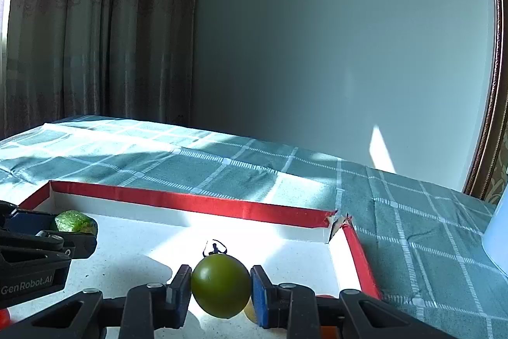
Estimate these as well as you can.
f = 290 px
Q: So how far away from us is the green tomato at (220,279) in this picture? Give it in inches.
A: 5.0 in.
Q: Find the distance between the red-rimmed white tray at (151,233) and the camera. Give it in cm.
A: 27.8 cm.
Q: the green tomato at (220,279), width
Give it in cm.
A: 2.9 cm.
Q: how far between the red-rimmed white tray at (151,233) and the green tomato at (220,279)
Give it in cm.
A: 16.5 cm.
